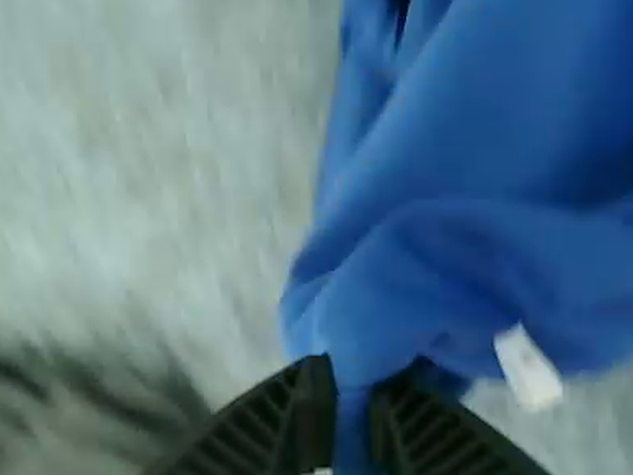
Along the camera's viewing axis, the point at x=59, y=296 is 28.3 centimeters out.
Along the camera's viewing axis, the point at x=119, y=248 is 27.5 centimeters out.
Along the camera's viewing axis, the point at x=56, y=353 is 28.5 centimeters out.
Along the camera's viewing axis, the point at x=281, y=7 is 25.0 centimeters out.
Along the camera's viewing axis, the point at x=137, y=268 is 27.4 centimeters out.
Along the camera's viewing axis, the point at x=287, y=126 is 25.4 centimeters out.
